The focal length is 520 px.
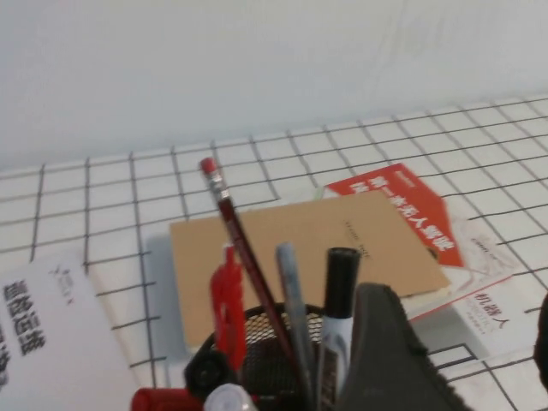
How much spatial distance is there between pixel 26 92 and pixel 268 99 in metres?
0.25

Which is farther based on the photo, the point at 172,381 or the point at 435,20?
the point at 435,20

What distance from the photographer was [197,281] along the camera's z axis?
40.4cm

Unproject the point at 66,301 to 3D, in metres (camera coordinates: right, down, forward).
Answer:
(-0.161, 0.071, 0.416)

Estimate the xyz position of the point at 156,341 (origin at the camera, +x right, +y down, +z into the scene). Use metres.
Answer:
(-0.084, 0.097, 0.389)

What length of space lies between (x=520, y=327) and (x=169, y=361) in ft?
0.88

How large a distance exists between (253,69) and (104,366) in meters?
0.34

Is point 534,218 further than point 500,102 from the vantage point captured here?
No

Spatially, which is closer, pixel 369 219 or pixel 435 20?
pixel 369 219

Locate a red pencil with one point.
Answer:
(241, 248)

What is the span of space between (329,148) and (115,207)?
0.25 meters

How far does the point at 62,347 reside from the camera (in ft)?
1.26

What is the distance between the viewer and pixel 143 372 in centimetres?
36.9

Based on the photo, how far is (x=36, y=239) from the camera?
474mm

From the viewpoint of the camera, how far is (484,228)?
0.50m

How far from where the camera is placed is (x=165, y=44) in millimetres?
522

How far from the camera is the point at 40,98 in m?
0.53

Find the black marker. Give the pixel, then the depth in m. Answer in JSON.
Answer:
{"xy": [342, 292], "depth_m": 0.224}

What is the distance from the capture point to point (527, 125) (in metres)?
0.66
